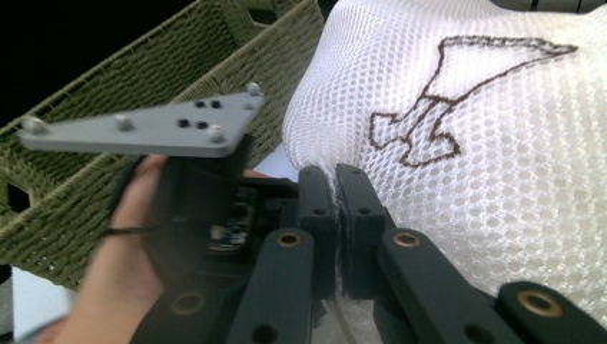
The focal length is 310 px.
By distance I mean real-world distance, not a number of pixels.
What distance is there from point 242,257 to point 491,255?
97 mm

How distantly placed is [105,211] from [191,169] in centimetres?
21.5

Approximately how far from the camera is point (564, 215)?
0.084 metres

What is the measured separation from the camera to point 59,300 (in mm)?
342

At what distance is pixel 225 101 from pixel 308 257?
0.098m

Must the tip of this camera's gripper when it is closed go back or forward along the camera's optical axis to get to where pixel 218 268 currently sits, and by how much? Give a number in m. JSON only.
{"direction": "forward", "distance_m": 0.023}

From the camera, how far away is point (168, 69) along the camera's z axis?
1.644 feet

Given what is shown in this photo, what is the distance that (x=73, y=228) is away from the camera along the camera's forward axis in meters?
0.273

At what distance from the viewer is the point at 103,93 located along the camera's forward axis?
45.4 centimetres

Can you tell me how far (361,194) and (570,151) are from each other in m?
0.061

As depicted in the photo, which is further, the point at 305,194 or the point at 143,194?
the point at 143,194

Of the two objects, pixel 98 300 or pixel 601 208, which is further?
pixel 98 300

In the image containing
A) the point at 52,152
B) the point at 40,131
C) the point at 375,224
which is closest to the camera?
the point at 375,224

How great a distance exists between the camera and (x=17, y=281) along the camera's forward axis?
1.275 ft

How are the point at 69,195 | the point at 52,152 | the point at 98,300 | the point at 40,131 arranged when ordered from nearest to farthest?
the point at 40,131, the point at 98,300, the point at 69,195, the point at 52,152

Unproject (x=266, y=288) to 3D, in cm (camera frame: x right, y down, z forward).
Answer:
(-0.6, 2.1, 5.6)

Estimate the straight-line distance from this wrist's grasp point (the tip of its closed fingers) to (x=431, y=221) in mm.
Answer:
36

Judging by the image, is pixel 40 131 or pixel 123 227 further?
pixel 123 227

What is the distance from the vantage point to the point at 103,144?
104mm

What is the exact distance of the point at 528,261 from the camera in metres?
0.085

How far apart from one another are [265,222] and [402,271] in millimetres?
113

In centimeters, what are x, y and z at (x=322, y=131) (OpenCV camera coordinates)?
(0.9, -1.8, 14.1)

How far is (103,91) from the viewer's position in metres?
0.454

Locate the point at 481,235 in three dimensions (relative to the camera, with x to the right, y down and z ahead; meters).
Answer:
(0.052, 0.019, 0.090)

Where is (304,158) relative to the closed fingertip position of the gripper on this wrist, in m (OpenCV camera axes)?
(-0.008, -0.012, 0.017)

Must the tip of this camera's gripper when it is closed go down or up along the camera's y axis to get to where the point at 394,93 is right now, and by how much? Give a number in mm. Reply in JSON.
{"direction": "up", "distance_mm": 42}

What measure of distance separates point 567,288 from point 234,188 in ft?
0.368
